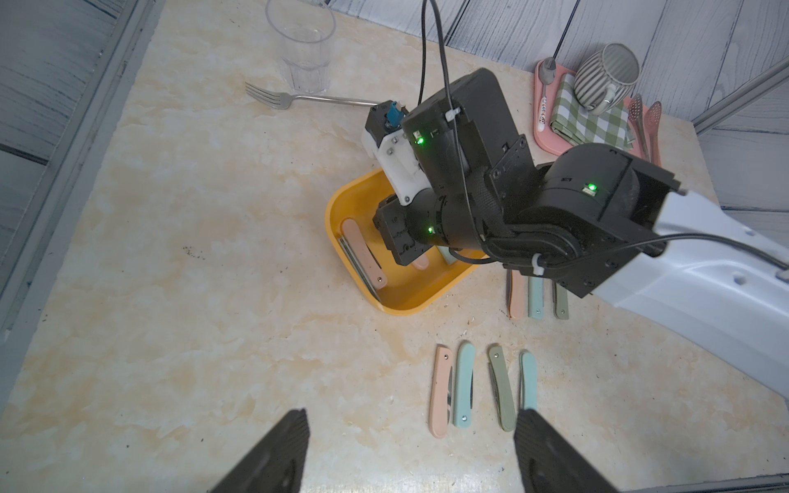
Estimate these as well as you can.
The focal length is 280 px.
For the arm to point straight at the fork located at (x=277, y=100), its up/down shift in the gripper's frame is 10 centimetres up.
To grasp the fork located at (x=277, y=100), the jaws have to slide left.
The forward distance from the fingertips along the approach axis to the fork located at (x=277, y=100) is 39 centimetres.
